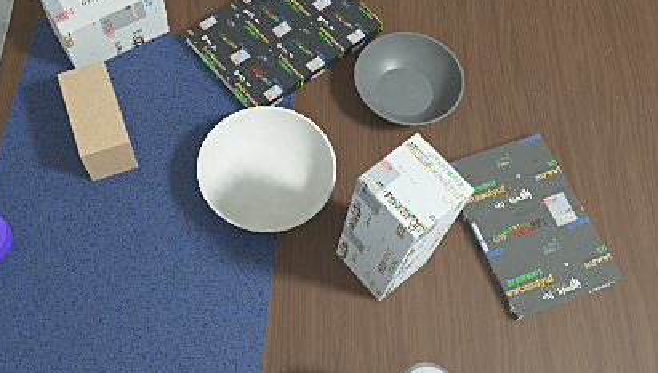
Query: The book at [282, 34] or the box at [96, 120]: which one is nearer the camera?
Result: the box
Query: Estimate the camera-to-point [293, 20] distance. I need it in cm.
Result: 89.7 cm
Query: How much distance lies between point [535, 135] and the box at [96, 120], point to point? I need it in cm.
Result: 51.0 cm
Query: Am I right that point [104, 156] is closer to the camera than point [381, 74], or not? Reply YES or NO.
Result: YES
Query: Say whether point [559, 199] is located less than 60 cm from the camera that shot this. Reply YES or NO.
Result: NO
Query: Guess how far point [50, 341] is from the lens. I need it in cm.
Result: 72.7 cm
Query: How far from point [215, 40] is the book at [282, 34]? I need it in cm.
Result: 8.4 cm
